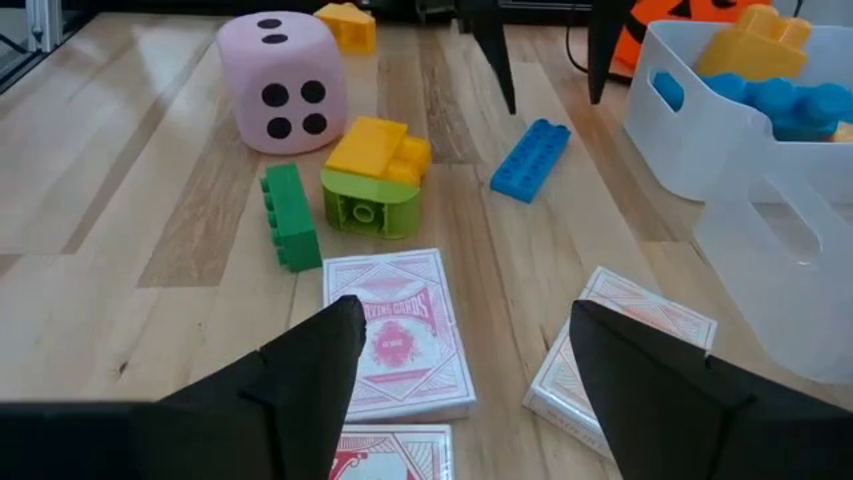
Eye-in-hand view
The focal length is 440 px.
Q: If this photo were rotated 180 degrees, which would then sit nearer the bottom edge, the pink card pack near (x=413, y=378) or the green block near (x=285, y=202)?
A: The green block
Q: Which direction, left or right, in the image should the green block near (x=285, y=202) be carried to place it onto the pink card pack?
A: Right
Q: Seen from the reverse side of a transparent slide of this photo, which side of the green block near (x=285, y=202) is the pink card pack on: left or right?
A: Left
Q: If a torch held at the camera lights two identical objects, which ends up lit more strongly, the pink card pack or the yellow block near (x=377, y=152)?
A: The pink card pack
